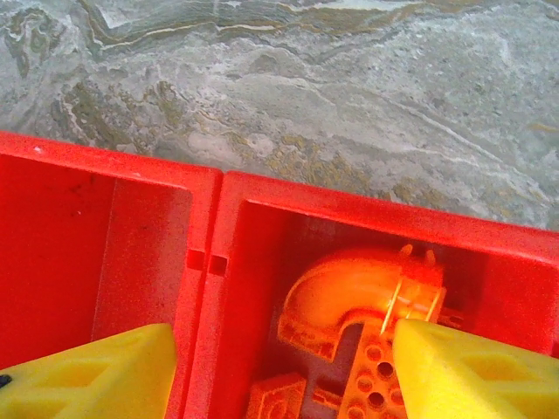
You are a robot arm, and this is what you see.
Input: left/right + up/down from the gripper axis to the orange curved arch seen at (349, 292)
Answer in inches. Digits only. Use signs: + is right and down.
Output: (1.3, 1.3)
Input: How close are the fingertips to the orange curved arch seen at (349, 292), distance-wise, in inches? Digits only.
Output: 3.0
